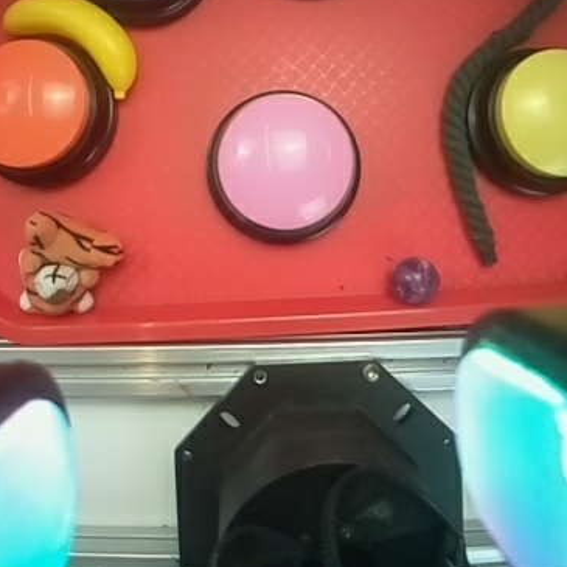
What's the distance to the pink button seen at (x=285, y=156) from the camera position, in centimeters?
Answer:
27.2 cm
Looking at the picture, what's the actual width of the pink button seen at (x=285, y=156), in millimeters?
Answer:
79 mm
